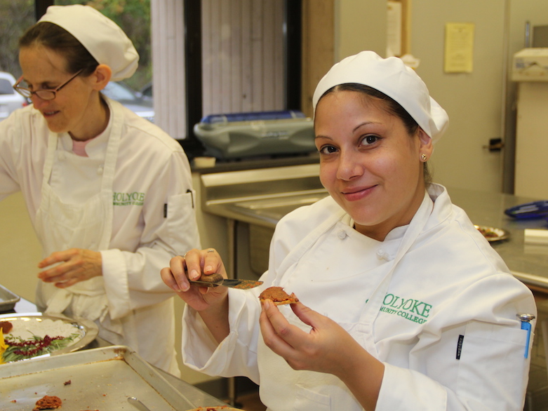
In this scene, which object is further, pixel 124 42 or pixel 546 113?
pixel 546 113

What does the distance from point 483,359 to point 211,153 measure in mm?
2601

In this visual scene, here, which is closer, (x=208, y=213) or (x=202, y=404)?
(x=202, y=404)

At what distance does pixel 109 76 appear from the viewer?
2075mm

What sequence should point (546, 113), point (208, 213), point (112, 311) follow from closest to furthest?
point (112, 311)
point (208, 213)
point (546, 113)

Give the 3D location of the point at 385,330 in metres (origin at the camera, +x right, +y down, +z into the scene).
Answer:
(0.21, 0.23, 1.22)

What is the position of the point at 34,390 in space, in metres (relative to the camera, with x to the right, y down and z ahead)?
(-0.52, 0.40, 1.44)

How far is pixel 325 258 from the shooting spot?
143cm

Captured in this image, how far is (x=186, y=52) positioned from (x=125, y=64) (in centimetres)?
166

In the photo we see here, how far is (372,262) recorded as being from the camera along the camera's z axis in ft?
4.44

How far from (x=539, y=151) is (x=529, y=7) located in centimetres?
114

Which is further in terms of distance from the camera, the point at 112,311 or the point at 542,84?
the point at 542,84

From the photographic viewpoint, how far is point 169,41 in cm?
371

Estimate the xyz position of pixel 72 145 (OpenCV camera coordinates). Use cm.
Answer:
(-63, -19, 210)

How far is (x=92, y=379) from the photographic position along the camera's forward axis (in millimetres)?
1492

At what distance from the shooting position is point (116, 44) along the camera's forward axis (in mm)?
2053

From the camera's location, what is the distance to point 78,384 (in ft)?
4.82

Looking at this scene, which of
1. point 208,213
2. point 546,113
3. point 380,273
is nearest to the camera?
point 380,273

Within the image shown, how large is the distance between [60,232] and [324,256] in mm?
1011

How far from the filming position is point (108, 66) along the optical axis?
6.76ft

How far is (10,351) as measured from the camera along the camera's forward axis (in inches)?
64.4

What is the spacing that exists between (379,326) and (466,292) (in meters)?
0.18

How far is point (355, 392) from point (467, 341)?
21 centimetres
